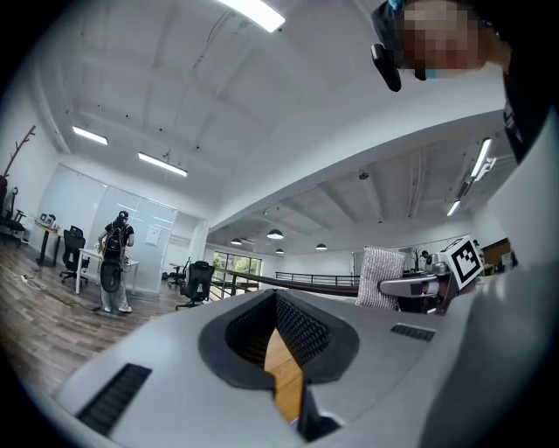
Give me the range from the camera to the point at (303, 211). About 5.43 meters.
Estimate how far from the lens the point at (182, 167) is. About 3.34 meters.
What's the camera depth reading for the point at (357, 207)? About 4.85 meters.
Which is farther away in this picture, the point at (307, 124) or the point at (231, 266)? The point at (231, 266).
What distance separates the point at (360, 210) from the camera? About 4.98 meters.
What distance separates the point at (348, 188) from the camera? About 3.94 meters.
